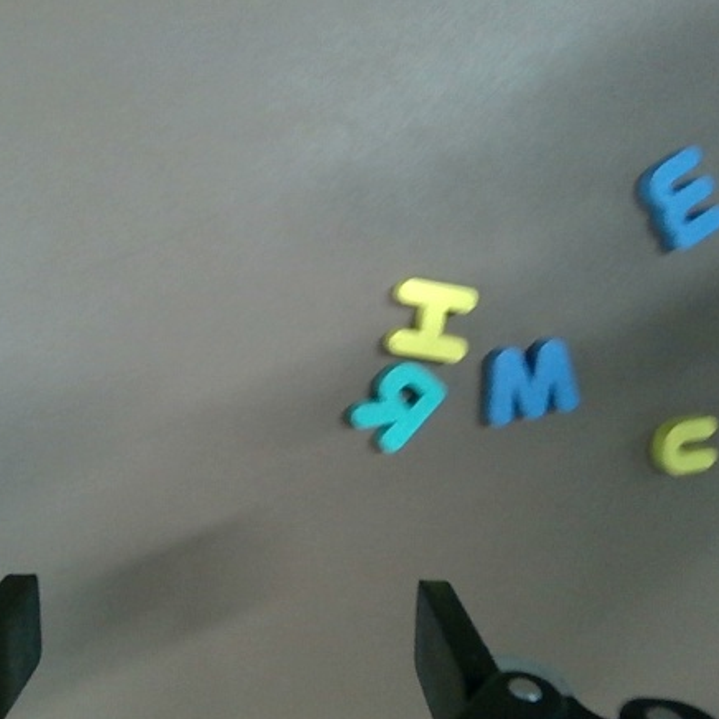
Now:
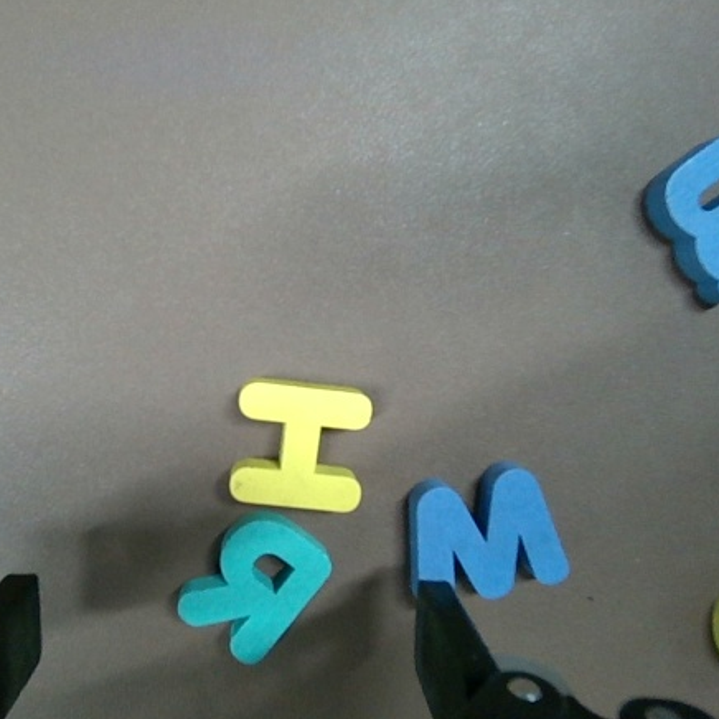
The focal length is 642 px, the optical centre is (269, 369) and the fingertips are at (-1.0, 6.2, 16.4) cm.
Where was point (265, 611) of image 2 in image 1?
[404, 420]
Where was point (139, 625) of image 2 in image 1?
[321, 431]
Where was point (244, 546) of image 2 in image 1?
[393, 381]
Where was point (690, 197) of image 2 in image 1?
[666, 183]
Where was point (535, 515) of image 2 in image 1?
[562, 369]
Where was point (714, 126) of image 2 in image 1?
[683, 140]
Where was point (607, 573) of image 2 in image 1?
[597, 408]
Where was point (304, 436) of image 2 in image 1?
[436, 314]
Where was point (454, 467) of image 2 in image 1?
[516, 339]
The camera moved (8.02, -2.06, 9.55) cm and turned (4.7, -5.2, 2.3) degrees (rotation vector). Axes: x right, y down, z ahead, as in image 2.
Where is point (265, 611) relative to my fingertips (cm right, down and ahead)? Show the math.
In image 1: (404, 420)
Lens distortion: small
With the camera's turn undone = (404, 420) rotated by (-4.7, 5.2, -2.3) degrees = (471, 468)
Parallax in x = 471 - 265 = 206 px
Pixels from centre = 471 - 269 = 202 px
Depth = (focal length * move right - pixels from centre * move ahead) / parallax = (642 * 8.02 - 202 * 9.55) / 206 = (5148.84 - 1929.1) / 206 = 3219.74 / 206 = 15.6 cm
Right of the camera = (x - centre x) * depth / focal length = (265 - 269) * 15.6 / 642 = -0.1 cm
Down from the camera = (y - centre y) * depth / focal length = (611 - 369) * 15.6 / 642 = 5.9 cm
Offset = (right, down, depth) - fingertips = (-0.1, 5.9, 15.6) - (-1.0, 6.2, 16.4) = (0.9, -0.3, -0.8) cm
Between the fingers? yes
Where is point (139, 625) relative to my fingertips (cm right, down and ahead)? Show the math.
In image 1: (321, 431)
Lens distortion: small
With the camera's turn undone = (321, 431) rotated by (-4.7, 5.2, -2.3) degrees = (385, 482)
Parallax in x = 385 - 139 = 246 px
Pixels from centre = 385 - 269 = 116 px
Depth = (focal length * move right - pixels from centre * move ahead) / parallax = (642 * 8.02 - 116 * 9.55) / 246 = (5148.84 - 1107.8) / 246 = 4041.04 / 246 = 16.4 cm
Right of the camera = (x - centre x) * depth / focal length = (139 - 269) * 16.4 / 642 = -3.3 cm
Down from the camera = (y - centre y) * depth / focal length = (625 - 369) * 16.4 / 642 = 6.5 cm
Offset = (right, down, depth) - fingertips = (-3.3, 6.5, 16.4) - (-1.0, 6.2, 16.4) = (-2.3, 0.3, 0.0) cm
Between the fingers? maybe
